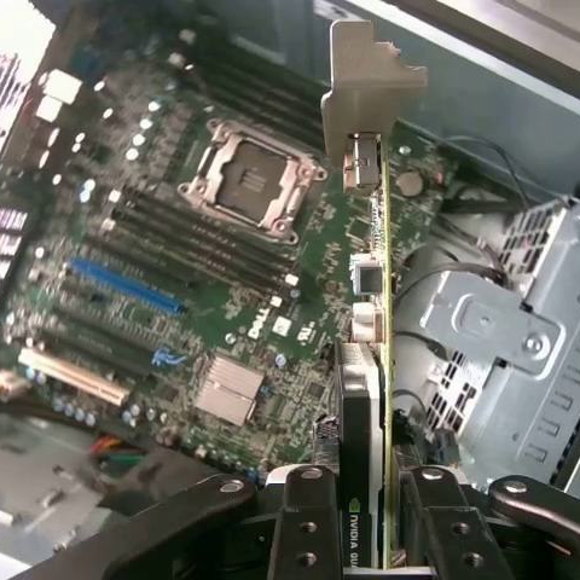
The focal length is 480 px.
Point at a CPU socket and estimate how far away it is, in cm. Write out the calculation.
Location: (251, 181)
Edge pixels: (202, 158), (301, 203)
Size in pixels = sqrt((301 - 202)**2 + (203 - 158)**2) = 109 px
Actual size ~ 8.4 cm
Depth = focal length * actual size / size in pixels = 480 * 8.4 / 109 = 37.0 cm
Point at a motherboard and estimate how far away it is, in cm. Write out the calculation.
Location: (174, 314)
Edge pixels: (143, 440), (251, 56)
Size in pixels = sqrt((251 - 143)**2 + (440 - 56)**2) = 399 px
Actual size ~ 31.4 cm
Depth = focal length * actual size / size in pixels = 480 * 31.4 / 399 = 37.8 cm
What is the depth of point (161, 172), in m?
0.372
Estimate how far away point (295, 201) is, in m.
0.374
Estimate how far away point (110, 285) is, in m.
0.374
